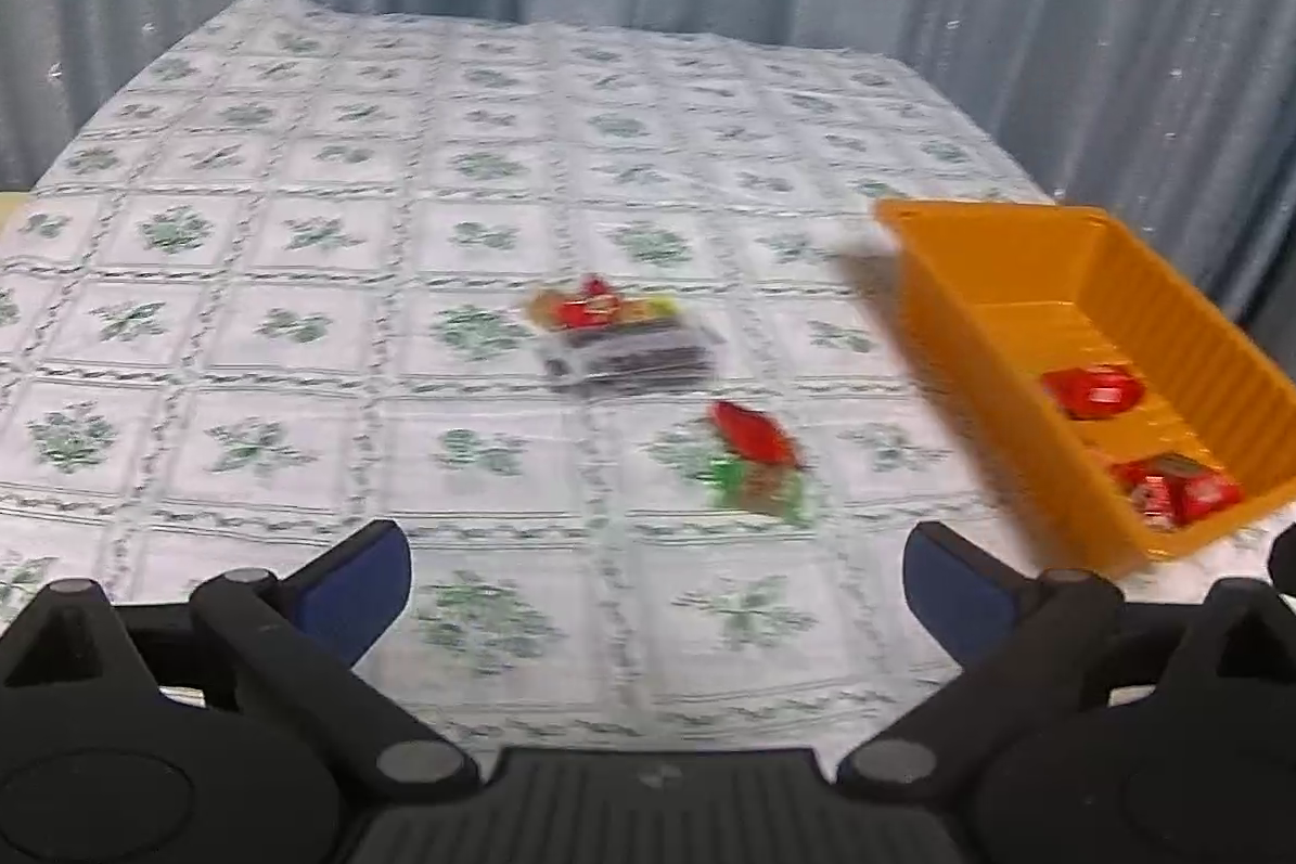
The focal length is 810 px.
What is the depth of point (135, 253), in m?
0.421
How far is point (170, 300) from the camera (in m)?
0.398
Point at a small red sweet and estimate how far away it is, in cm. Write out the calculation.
Pixel: (754, 437)
Endpoints: (713, 422), (795, 450)
Size in pixels = sqrt((795 - 713)**2 + (450 - 422)**2) = 87 px
True size ~ 4.1 cm
Distance from the camera = focal length * true size / size in pixels = 810 * 4.1 / 87 = 38.2 cm
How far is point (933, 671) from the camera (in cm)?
29.6
